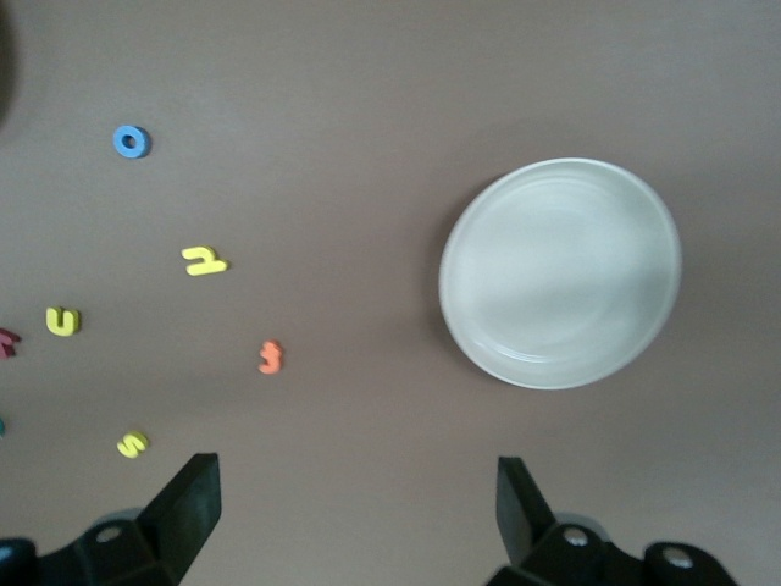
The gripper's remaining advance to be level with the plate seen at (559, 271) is 9.9 inches.
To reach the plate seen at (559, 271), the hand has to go right.
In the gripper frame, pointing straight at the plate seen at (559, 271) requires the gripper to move up.
